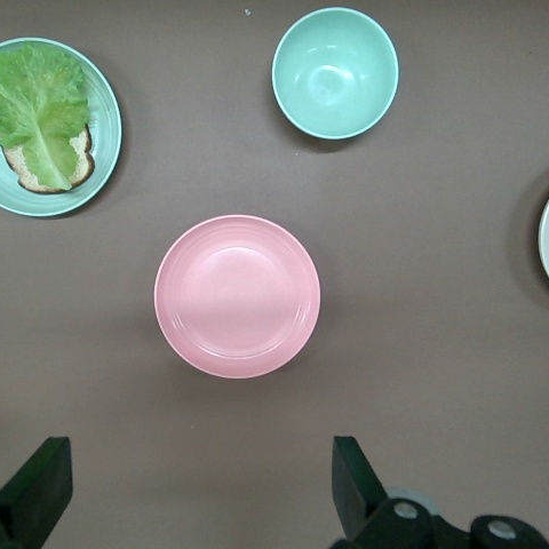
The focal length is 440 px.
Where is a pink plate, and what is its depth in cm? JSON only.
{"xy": [236, 291], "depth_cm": 55.1}
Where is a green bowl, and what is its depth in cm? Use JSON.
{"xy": [335, 60], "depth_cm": 50.0}
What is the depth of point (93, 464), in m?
0.58
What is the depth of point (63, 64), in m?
0.50
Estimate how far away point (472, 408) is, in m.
0.57
